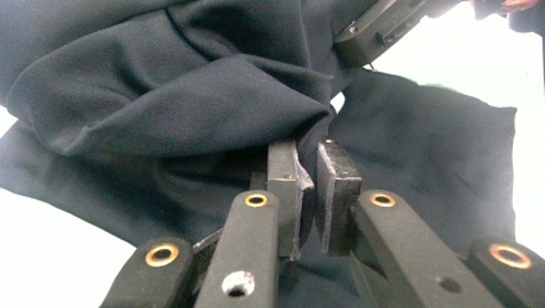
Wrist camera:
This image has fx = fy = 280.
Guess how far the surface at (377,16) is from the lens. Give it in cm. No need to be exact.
13 centimetres.
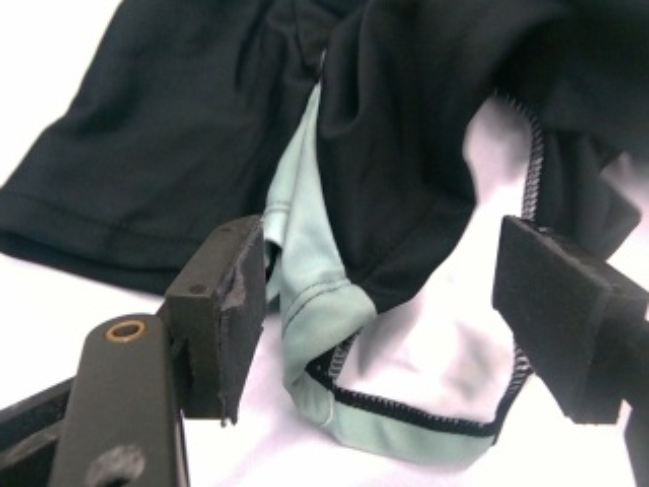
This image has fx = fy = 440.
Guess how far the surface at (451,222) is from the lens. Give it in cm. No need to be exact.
16 centimetres.
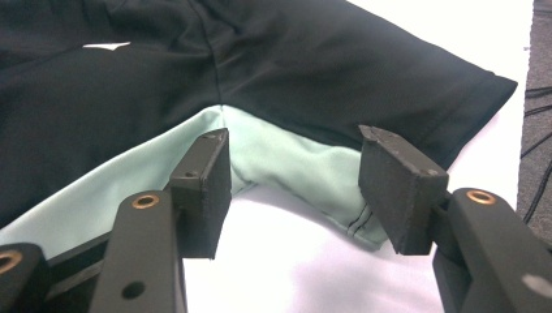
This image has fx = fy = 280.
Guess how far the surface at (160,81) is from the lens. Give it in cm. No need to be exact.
14 centimetres.
